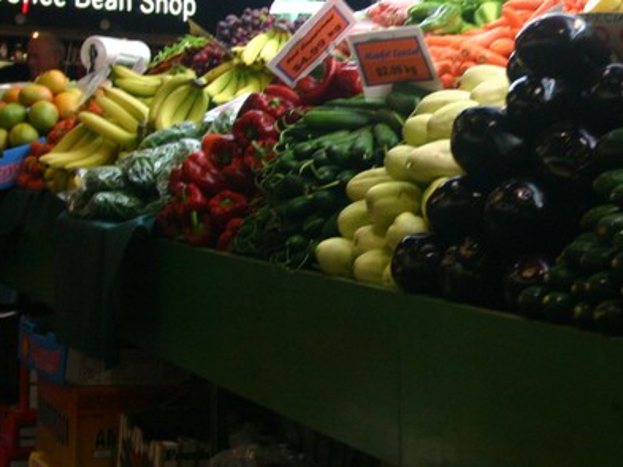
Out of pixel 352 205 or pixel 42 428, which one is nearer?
pixel 352 205

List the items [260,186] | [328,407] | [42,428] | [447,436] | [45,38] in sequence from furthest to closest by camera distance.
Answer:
[45,38] > [42,428] > [260,186] > [328,407] > [447,436]

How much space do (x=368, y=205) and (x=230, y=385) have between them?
1.93 ft

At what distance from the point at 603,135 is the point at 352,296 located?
0.55 metres

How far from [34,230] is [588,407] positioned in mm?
2856

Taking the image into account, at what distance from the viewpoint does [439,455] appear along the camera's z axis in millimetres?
1799

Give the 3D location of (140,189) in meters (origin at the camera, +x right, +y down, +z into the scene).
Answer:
(-0.47, -0.12, 3.32)

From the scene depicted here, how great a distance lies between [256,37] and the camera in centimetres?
408

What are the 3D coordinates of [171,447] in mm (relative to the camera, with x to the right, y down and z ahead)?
(-355, 550, 3117)

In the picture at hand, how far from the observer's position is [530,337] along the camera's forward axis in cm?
157

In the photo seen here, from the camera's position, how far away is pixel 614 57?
185 centimetres

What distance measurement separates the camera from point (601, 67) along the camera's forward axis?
5.92 ft

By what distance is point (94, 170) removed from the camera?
3485 mm

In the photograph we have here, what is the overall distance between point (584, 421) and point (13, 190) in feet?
10.8

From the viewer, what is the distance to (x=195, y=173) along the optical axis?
9.64ft

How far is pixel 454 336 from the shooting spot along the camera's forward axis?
5.74ft

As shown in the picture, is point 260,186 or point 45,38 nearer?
point 260,186

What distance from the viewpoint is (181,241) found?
2931 millimetres

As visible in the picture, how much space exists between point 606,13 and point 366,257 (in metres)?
0.60

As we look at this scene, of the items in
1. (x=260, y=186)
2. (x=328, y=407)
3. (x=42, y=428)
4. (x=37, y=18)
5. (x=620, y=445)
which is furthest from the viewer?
(x=37, y=18)

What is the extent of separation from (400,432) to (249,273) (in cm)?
65

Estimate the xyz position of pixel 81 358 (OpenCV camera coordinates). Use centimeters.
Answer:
(-71, 39, 377)

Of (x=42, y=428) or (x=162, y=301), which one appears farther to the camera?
(x=42, y=428)
